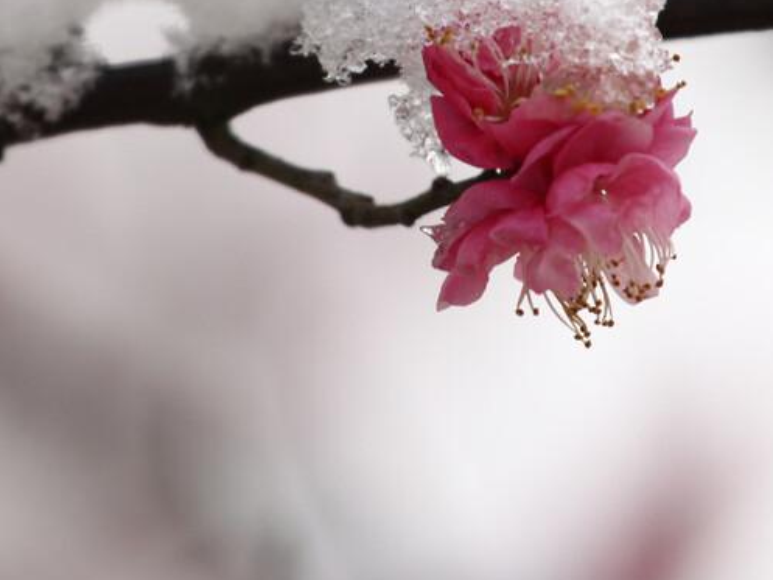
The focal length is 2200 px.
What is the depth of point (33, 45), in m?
0.220
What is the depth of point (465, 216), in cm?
19.6
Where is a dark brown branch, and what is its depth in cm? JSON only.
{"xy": [328, 182], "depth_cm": 21.1}
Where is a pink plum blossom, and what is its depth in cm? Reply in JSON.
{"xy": [552, 181], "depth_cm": 19.3}
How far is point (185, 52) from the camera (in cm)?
21.5
